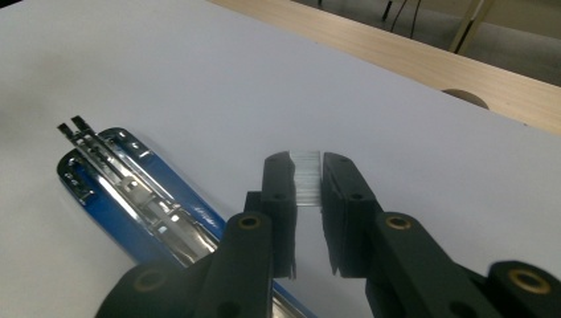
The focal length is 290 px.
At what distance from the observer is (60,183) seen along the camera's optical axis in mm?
208

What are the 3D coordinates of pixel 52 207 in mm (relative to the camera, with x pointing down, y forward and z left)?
(33, 196, 156)

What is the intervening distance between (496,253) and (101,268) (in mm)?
234

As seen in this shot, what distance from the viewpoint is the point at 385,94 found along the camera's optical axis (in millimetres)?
254

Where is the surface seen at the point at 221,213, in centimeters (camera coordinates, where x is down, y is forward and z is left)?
(3.6, 19.0, 3.8)

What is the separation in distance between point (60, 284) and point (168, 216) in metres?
0.080

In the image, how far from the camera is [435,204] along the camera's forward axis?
7.42 inches

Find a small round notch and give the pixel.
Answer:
[465, 97]

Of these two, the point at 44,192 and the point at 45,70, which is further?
the point at 45,70

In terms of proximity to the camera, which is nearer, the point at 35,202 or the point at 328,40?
the point at 35,202

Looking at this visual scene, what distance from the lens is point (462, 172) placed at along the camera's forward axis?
0.202 m

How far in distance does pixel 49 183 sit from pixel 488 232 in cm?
30.0

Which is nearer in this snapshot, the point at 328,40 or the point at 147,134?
the point at 147,134

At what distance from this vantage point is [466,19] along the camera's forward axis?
1.147m

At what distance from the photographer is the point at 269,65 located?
286 mm

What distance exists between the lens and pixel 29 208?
0.196 meters

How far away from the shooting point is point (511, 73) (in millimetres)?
299

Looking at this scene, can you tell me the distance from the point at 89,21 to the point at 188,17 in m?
0.124
